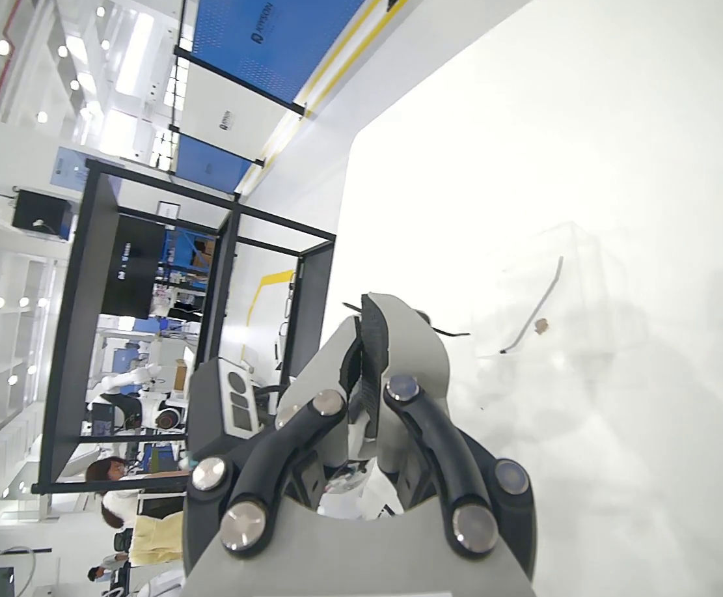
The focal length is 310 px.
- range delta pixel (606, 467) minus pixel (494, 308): -10.3 centimeters
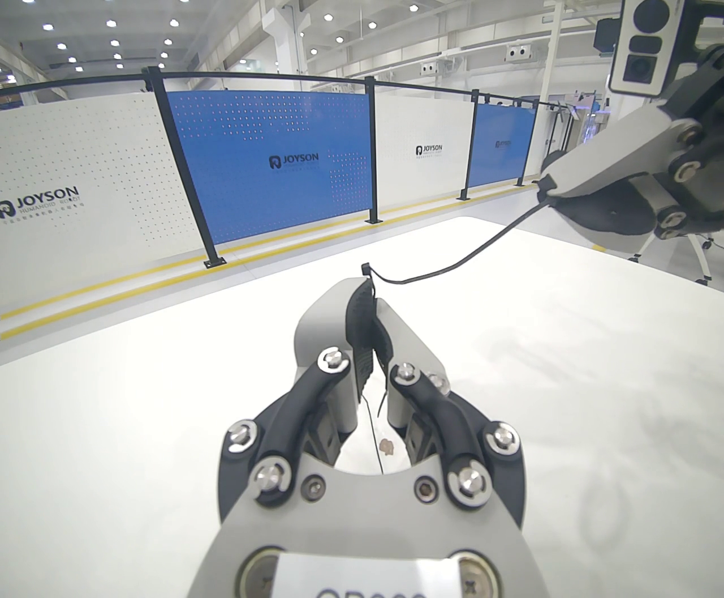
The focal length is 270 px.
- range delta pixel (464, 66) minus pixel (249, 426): 437.6 centimeters
